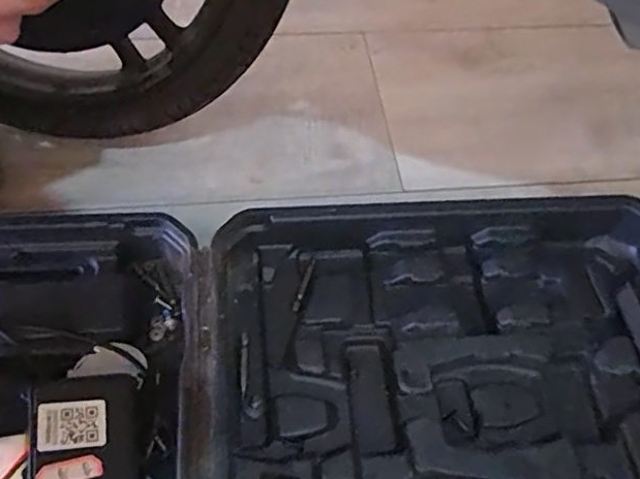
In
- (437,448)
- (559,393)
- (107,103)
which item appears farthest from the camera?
(107,103)

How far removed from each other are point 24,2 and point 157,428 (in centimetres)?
25.2

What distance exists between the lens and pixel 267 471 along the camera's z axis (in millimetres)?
336

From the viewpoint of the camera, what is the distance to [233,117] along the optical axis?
0.512 meters

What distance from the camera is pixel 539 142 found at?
53.5 centimetres

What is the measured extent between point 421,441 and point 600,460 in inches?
4.56

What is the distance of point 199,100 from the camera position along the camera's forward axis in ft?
1.393

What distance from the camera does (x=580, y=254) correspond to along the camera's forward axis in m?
0.461

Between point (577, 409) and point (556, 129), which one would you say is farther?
point (556, 129)

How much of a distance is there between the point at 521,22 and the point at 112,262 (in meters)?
0.487

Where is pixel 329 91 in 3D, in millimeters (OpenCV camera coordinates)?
(8, -138, 544)

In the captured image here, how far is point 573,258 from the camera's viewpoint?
0.457 m

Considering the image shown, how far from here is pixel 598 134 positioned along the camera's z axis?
0.540 m

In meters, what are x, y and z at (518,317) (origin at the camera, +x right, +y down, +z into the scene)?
(0.138, 0.055, 0.412)

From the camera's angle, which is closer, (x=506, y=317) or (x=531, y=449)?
(x=531, y=449)

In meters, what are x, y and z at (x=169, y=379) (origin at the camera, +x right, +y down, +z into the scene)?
(-0.101, 0.094, 0.378)

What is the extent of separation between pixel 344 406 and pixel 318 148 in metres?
0.230

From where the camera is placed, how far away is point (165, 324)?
1.295 feet

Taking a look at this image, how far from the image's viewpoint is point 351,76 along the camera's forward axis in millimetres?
555

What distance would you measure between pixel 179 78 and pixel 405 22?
0.282 m

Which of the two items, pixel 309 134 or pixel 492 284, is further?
pixel 309 134

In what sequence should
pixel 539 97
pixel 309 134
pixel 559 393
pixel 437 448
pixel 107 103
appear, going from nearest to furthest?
pixel 437 448, pixel 559 393, pixel 107 103, pixel 309 134, pixel 539 97

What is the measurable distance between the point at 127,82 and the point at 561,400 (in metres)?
0.386
